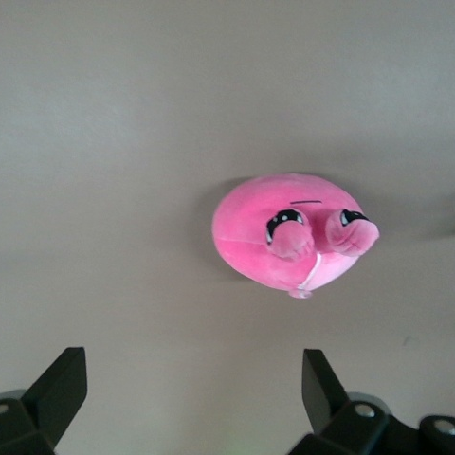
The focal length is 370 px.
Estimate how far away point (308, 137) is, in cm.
51.3
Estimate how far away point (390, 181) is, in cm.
53.0
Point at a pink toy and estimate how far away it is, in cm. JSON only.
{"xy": [291, 231], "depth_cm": 34.6}
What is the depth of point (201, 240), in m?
0.549
